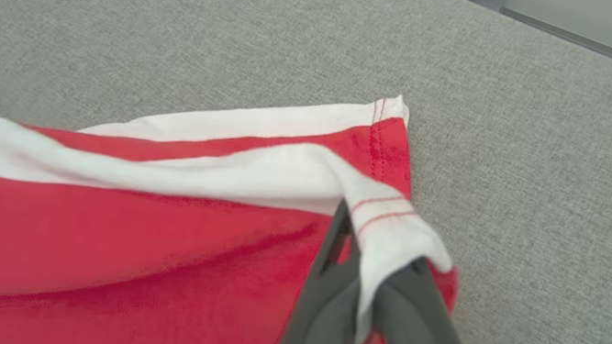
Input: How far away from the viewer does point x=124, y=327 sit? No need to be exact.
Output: 19 cm
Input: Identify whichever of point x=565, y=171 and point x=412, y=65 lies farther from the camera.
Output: Point x=412, y=65
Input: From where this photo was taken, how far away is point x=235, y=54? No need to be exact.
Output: 28 cm
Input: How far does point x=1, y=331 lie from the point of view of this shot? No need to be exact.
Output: 19 cm
